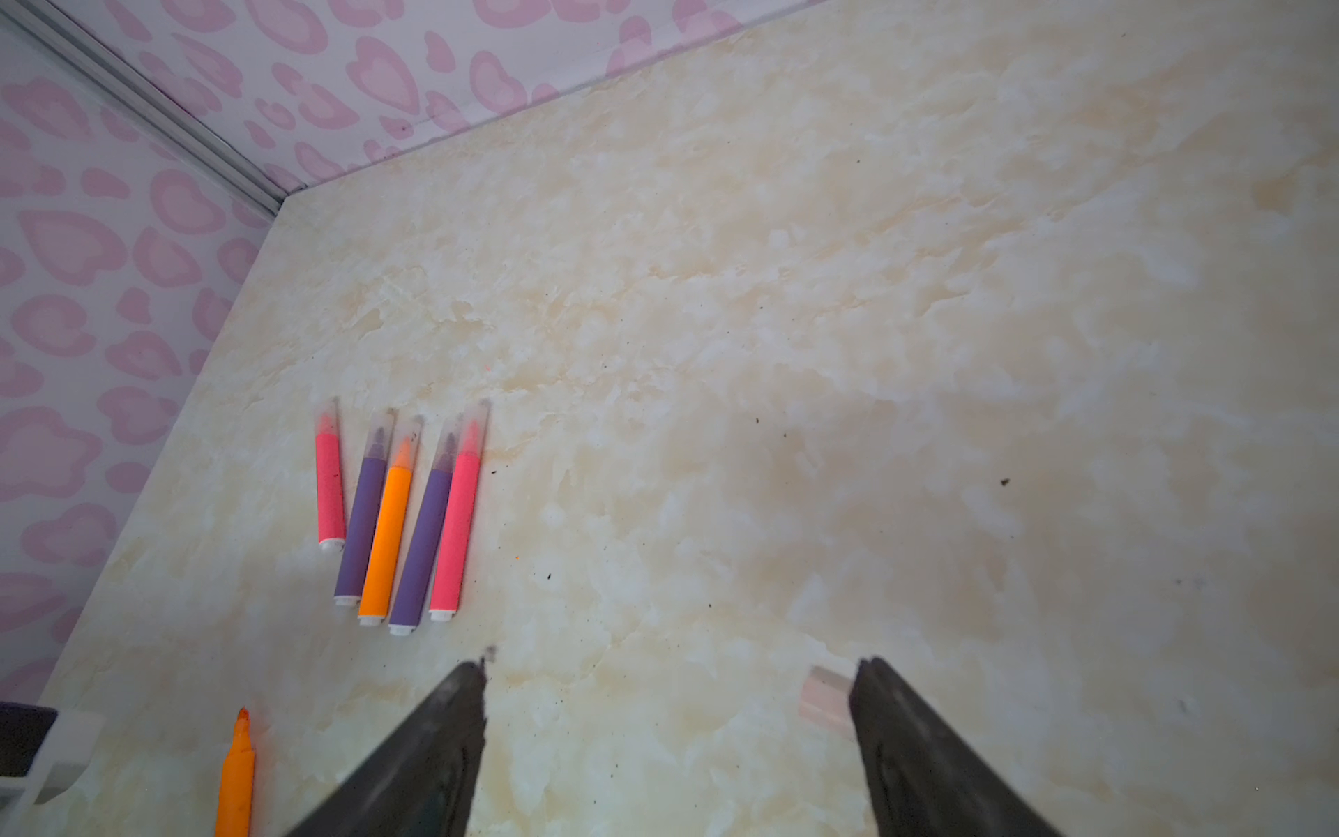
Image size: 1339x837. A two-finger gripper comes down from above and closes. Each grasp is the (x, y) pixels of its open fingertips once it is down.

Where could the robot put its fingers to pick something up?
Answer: [[411, 525], [491, 514]]

